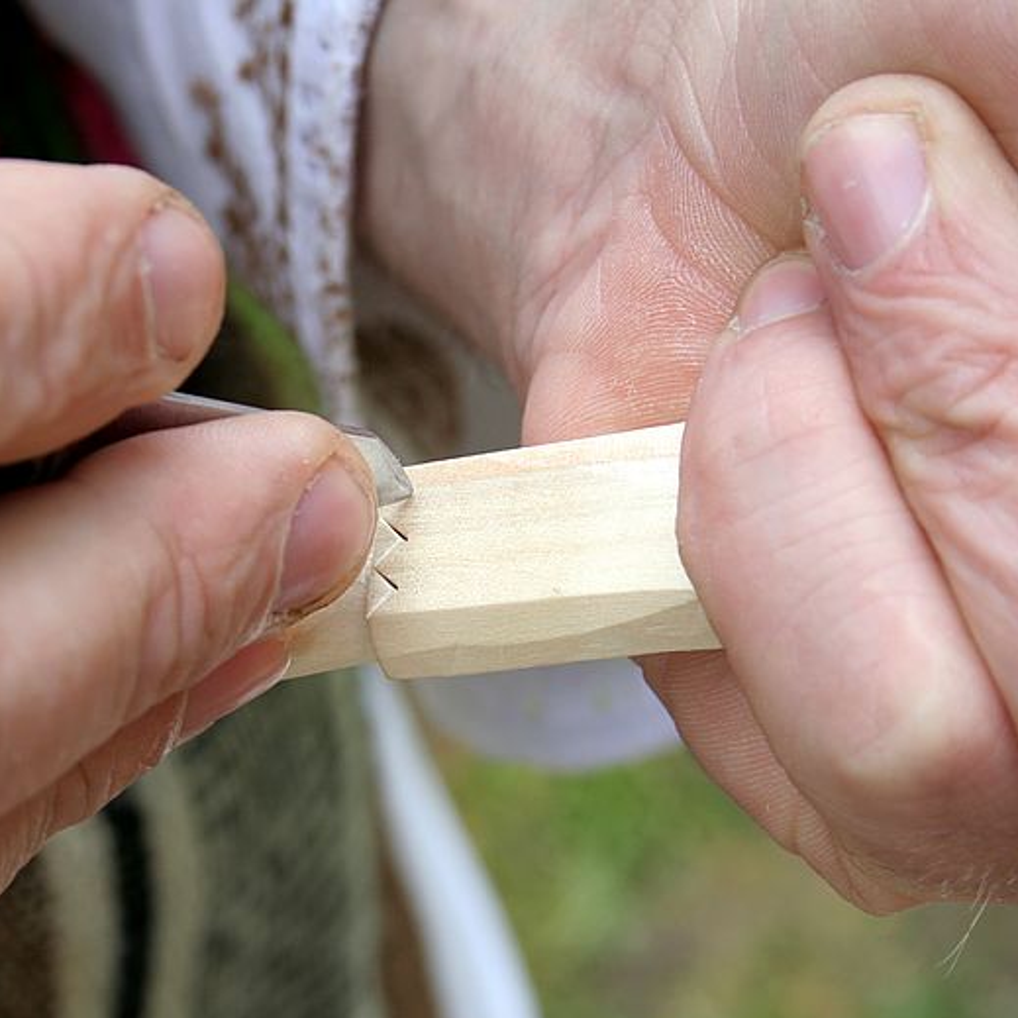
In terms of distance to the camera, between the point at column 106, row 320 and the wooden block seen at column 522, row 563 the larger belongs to the wooden block seen at column 522, row 563.
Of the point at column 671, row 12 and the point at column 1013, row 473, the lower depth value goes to the point at column 1013, row 473.
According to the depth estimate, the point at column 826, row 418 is 182mm from the camera.
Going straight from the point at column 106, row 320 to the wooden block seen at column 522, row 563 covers 48mm.
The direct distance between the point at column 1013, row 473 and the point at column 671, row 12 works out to 56mm.
